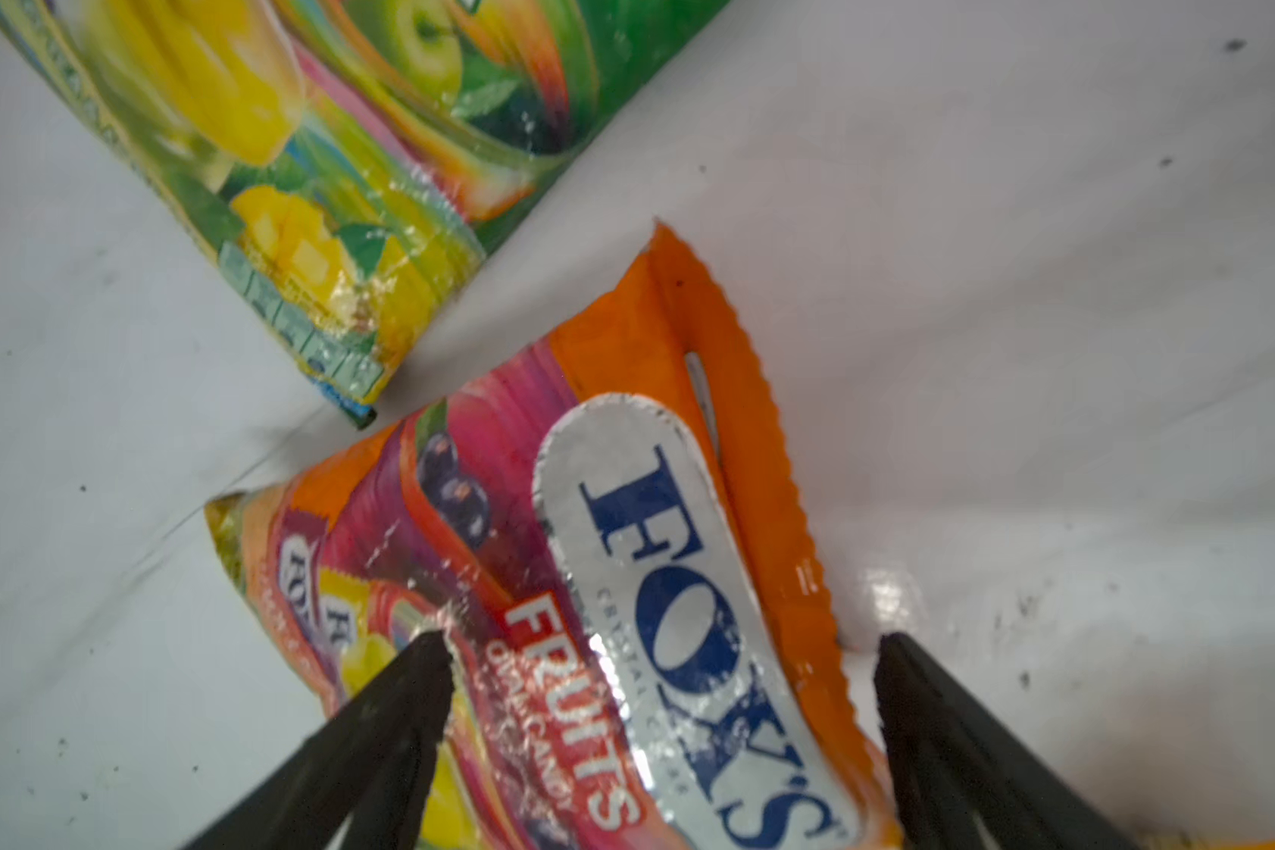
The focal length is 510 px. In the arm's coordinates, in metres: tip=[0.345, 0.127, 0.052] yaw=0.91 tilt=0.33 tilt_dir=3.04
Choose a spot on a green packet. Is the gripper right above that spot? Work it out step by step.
Green packet: pixel (303, 99)
Spot straight below the gripper: (662, 666)
Error right in the image ≈ -0.073 m
Error up in the image ≈ 0.098 m
Image right, in the arm's axes = (cos(yaw), sin(yaw)) = (cos(0.91), sin(0.91)) = (0.614, 0.790)
Image up, in the arm's axes = (-sin(yaw), cos(yaw)) = (-0.790, 0.614)
Move = error right × image right + error up × image up = -0.073 × (0.614, 0.790) + 0.098 × (-0.790, 0.614) = (-0.122, 0.003) m
Target = tip + move = (0.345, 0.127) + (-0.122, 0.003) = (0.223, 0.130) m
Length of the move = √((-0.122)² + 0.003²) = 0.122 m
Lined up (within 0.02 m)? 0.122 ≥ 0.02, so no
